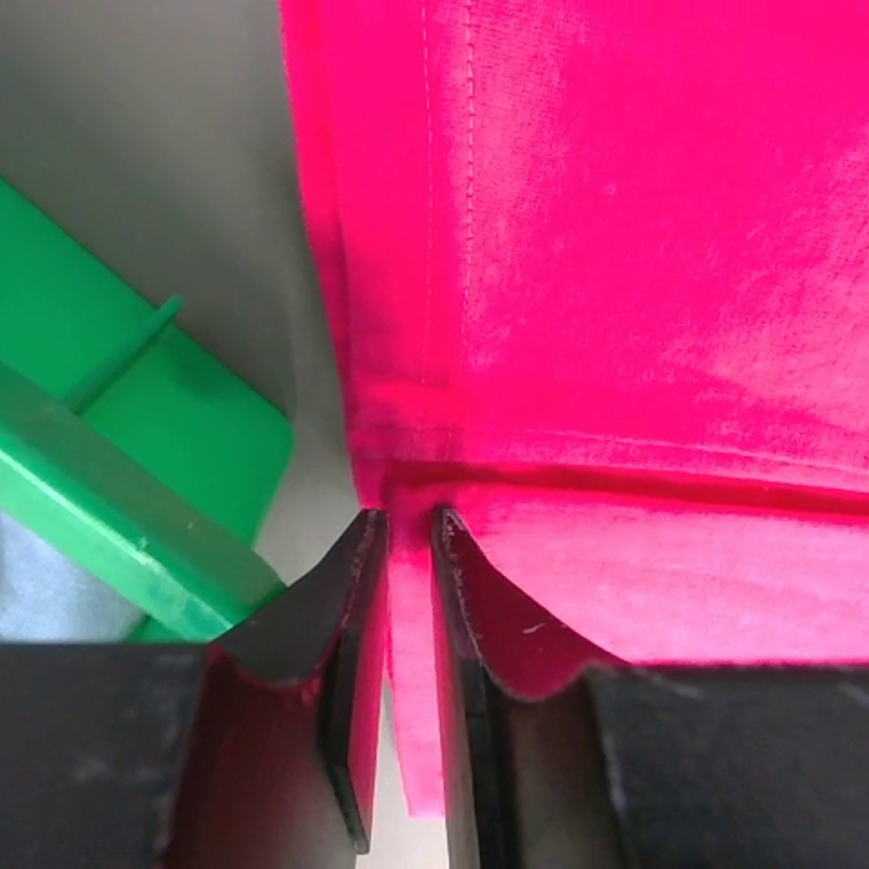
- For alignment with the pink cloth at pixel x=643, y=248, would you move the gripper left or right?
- Looks like right.
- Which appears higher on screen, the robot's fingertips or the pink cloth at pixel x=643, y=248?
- The pink cloth at pixel x=643, y=248 is higher in the frame.
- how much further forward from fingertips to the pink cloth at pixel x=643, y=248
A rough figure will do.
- Looks like 2 cm.
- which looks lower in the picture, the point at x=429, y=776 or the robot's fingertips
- In the picture, the point at x=429, y=776 appears lower than the robot's fingertips.
